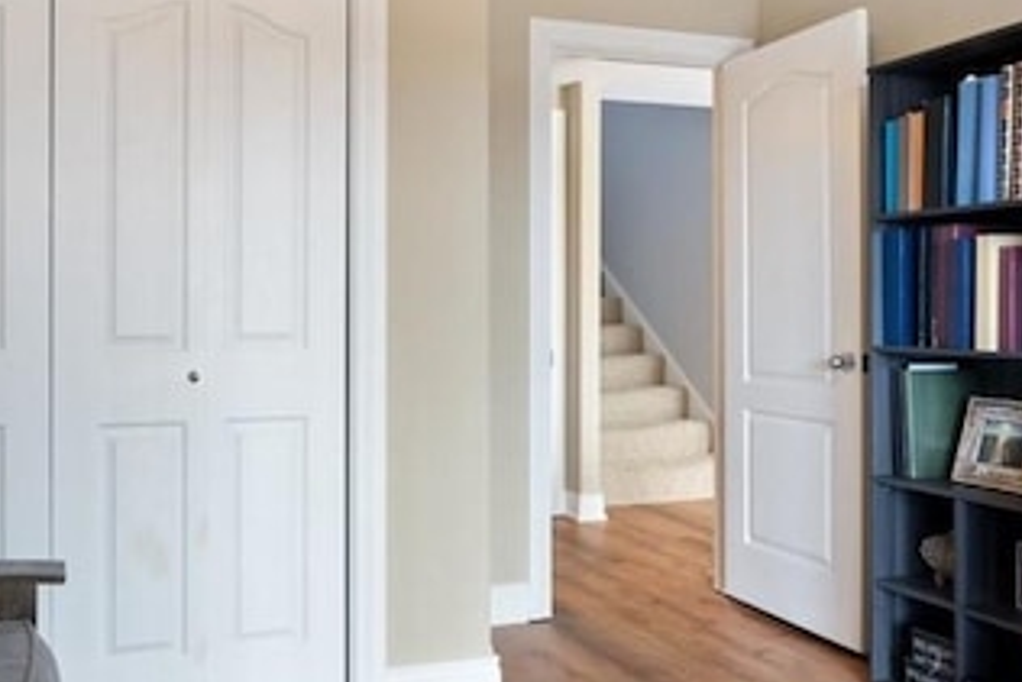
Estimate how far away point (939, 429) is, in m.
2.951
